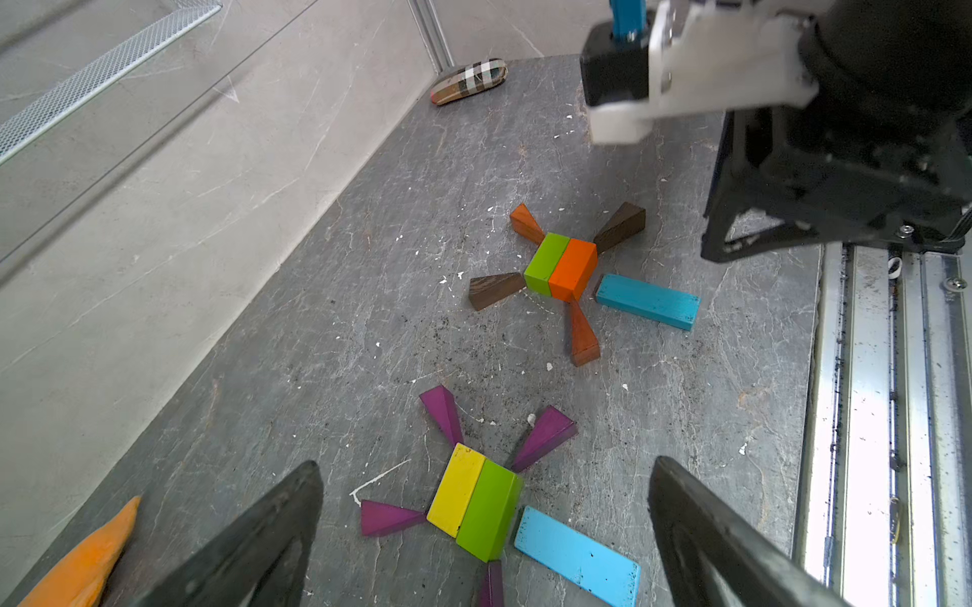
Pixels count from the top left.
**Sideways and up-down adjustment to point the claw at the yellow brick at (x=456, y=491)? A rough figure will do.**
2 centimetres left, 18 centimetres down

**Say how the jaws should travel, in their own frame, to arrive at the light-blue bar at (x=578, y=557). A rough figure will do.**
7 centimetres right, 18 centimetres down, 7 centimetres forward

**Is the green brick at (x=489, y=517) positioned less than 37 centimetres from the arm's fingertips? True or false?**
True

**In the direction the fingers point, how far is the yellow brick at (x=456, y=491) ahead of the jaws? A rough figure will do.**
~12 centimetres

